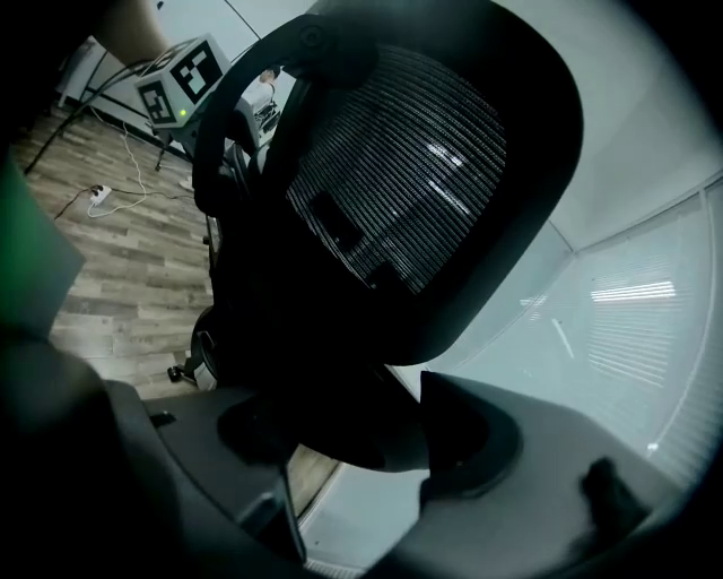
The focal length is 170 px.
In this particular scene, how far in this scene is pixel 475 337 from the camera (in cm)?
116.2

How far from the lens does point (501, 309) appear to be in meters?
1.13

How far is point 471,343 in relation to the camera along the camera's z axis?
116.3 cm

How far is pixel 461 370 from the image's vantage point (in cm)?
107.9

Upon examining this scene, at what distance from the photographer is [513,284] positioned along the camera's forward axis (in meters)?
1.12

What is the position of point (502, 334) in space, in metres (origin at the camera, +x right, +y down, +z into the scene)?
(1.036, 0.349, 1.064)

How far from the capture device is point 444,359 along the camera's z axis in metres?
1.21

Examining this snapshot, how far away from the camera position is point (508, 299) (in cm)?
111.5

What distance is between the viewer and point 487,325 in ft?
3.75

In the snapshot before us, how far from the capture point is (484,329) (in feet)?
3.77
